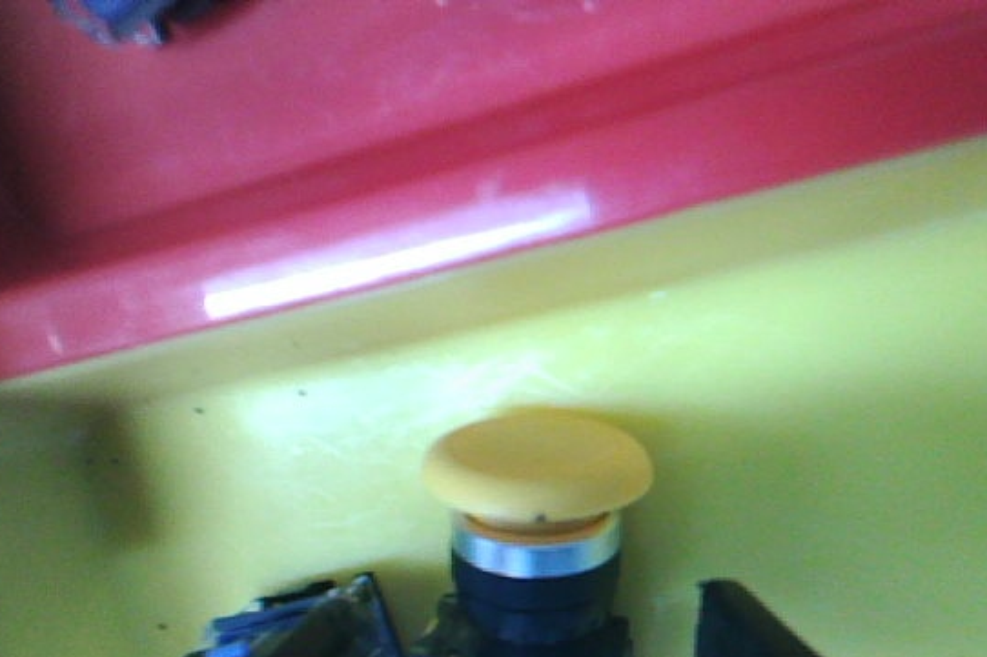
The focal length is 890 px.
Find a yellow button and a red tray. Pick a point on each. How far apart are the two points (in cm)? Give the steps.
Yellow button: at (536, 468), depth ≈ 14.6 cm
Red tray: at (310, 150), depth ≈ 16.7 cm
Gap in the image plane ≈ 7.2 cm
Depth gap = 16.7 − 14.6 = 2.1 cm
Distance = √(gap in the image plane² + depth gap²) = √(7.2² + 2.1²) = 7.5 cm
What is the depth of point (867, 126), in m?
0.115
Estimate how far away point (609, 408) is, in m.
0.165
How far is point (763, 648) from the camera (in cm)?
10.1
